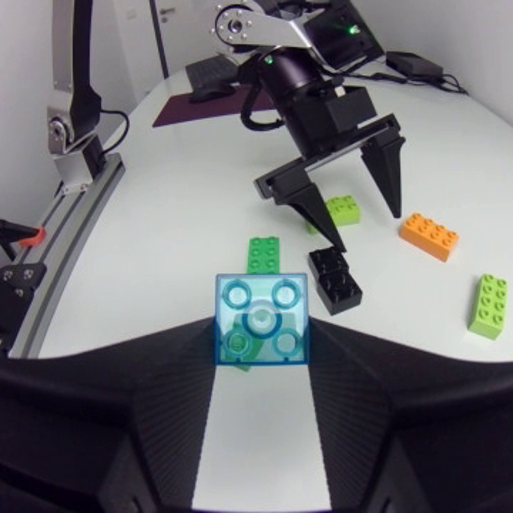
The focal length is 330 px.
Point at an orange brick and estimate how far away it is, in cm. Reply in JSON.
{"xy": [426, 234], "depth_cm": 32.8}
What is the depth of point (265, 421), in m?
0.221
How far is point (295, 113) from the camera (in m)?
0.273
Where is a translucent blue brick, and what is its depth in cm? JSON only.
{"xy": [261, 299], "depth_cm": 10.8}
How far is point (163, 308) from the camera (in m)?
0.310
